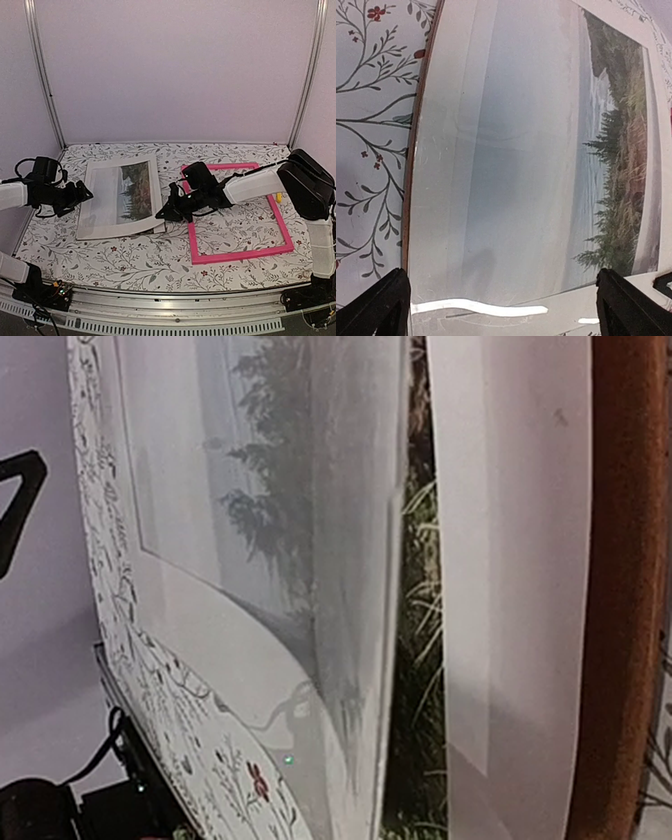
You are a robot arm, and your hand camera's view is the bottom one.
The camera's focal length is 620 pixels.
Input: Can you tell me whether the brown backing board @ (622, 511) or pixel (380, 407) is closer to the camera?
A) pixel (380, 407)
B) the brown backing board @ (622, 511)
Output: B)
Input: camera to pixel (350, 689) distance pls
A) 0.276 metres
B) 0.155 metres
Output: B)
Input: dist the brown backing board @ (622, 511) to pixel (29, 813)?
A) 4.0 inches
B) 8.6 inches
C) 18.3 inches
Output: C)
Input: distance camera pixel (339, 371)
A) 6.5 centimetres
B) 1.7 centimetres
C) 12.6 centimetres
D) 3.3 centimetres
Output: C)
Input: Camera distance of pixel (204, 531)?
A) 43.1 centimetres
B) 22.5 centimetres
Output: B)
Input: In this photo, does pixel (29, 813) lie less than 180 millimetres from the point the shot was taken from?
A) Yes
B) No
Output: B)
